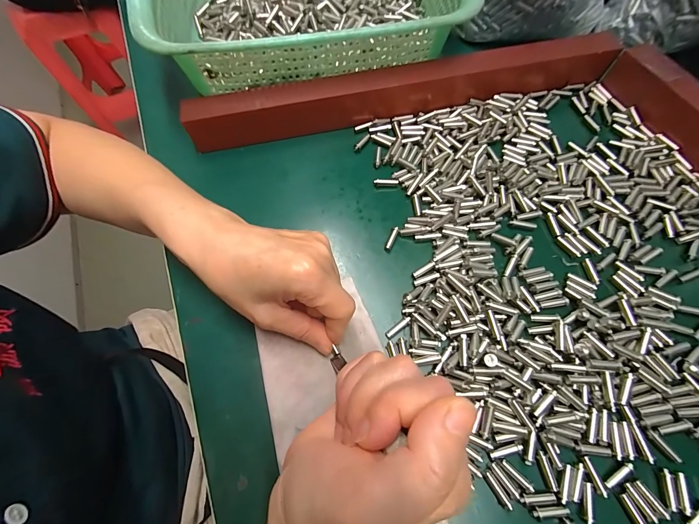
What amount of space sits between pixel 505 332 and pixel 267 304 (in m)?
0.162

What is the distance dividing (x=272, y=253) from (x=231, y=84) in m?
0.200

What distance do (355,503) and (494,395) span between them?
138 mm

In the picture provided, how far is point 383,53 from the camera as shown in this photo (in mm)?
273

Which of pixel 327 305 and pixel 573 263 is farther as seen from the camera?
pixel 573 263

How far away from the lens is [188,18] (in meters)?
0.323

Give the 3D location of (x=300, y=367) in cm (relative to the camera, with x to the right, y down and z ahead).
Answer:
(-3.4, 7.3, 21.3)

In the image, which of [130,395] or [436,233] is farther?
[130,395]

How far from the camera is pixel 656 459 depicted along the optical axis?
0.602ft

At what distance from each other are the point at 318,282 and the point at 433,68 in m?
0.233

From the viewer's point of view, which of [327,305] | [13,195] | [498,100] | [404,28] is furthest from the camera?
[498,100]

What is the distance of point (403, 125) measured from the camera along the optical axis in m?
0.295

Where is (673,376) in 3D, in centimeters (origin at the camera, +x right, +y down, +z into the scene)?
(21.1, 7.5, 20.1)

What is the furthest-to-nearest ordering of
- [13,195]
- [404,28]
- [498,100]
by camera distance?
[498,100], [404,28], [13,195]

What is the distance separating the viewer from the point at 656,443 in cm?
18.7

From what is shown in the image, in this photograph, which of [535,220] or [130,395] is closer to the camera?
[535,220]

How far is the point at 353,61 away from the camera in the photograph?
10.91 inches

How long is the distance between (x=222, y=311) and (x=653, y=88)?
0.408m

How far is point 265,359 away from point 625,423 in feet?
0.768

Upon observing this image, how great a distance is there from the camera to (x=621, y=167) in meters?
0.266

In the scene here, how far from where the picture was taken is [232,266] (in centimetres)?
17.9

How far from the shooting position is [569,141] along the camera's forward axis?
282 mm

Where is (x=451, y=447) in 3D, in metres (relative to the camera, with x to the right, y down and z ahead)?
(0.033, 0.061, 0.101)
